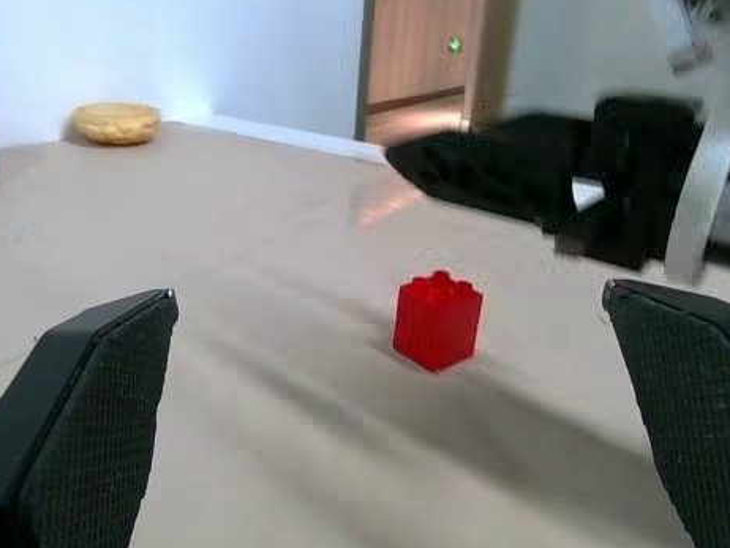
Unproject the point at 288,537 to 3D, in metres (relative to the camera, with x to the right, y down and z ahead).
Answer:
(-0.026, 0.089, 0.209)

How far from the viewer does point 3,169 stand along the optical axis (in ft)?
1.982

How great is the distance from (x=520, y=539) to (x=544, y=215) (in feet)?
0.373

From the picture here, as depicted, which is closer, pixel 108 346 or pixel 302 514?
pixel 108 346

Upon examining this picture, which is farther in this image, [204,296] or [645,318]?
[204,296]

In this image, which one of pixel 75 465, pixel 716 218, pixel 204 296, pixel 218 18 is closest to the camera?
pixel 75 465

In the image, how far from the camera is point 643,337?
9.2cm

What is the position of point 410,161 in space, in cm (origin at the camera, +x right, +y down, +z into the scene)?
(1.8, -4.5, 25.0)

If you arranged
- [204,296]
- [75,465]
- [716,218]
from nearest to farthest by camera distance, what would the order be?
1. [75,465]
2. [716,218]
3. [204,296]

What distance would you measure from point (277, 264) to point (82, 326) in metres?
0.350

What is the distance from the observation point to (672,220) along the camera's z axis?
19.9cm

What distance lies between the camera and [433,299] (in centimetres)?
31.1

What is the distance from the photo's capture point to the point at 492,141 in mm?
220

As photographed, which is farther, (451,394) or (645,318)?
(451,394)

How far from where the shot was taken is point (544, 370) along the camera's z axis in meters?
0.324

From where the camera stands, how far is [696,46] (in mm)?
181

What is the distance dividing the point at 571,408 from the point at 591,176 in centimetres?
12.9

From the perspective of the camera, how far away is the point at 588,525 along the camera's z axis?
22.5 cm

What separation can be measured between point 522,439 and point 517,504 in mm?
41

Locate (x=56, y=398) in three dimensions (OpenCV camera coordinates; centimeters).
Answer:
(-3.3, 1.3, 6.4)

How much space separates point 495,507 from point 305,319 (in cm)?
16.0

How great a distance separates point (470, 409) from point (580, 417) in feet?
0.165

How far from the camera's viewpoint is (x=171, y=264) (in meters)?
0.414
